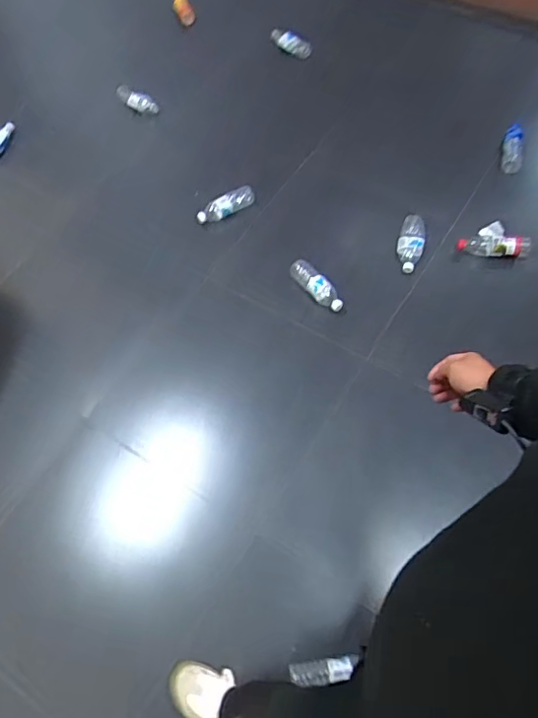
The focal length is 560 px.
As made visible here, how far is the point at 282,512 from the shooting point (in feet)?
5.03

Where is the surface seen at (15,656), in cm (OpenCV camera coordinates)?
(-55.4, 64.9, 122.5)

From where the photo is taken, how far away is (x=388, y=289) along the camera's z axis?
1681 millimetres

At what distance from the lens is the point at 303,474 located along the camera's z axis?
61.96 inches

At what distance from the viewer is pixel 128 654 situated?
4.236 ft

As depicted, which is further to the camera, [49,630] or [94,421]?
[94,421]

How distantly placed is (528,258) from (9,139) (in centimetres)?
184.7

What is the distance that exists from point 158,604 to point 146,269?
1024 millimetres

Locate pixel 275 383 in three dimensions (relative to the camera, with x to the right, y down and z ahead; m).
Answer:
(0.018, 0.069, 1.607)

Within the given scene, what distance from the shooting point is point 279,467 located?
61.58 inches

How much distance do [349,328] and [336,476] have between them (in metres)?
0.43

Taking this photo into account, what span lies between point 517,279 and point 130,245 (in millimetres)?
1211

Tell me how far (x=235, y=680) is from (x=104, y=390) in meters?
0.80

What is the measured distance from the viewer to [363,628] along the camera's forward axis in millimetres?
1270

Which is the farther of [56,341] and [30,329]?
[30,329]

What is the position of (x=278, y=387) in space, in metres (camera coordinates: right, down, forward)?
(0.027, 0.080, 1.604)

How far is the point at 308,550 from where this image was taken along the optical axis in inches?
59.54

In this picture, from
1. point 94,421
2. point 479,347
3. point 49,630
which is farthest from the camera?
point 479,347

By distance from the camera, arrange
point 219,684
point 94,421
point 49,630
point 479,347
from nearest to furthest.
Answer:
point 219,684, point 49,630, point 94,421, point 479,347

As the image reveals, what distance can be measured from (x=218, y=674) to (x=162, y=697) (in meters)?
0.18

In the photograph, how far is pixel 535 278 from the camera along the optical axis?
5.407 feet

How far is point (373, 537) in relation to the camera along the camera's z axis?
1.55 m

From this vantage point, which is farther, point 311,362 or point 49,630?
point 311,362
